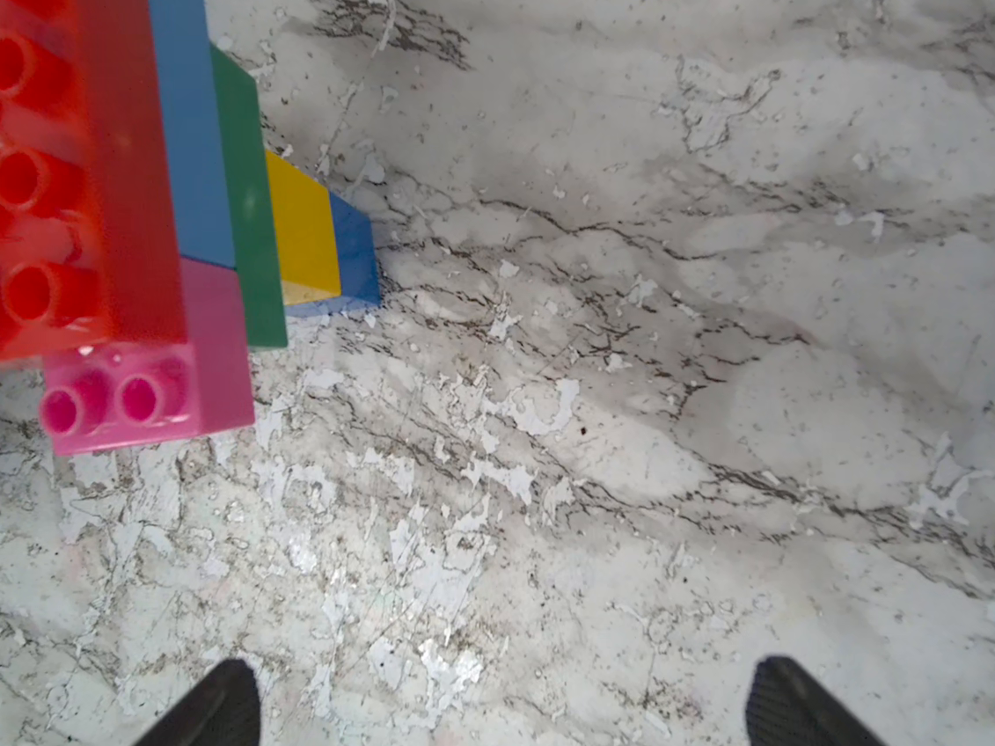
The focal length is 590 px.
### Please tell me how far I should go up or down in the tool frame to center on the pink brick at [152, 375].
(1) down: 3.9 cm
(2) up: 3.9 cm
(2)

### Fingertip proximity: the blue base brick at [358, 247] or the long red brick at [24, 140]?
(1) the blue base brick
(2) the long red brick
(2)

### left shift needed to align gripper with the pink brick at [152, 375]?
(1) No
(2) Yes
(2)

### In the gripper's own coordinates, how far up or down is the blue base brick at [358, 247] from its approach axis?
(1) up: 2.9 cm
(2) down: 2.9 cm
(1)

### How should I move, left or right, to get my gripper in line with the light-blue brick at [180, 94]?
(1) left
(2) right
(1)

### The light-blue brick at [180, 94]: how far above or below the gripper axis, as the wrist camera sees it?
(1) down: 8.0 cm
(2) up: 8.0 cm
(2)

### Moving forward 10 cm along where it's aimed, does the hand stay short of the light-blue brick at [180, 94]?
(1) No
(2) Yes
(1)

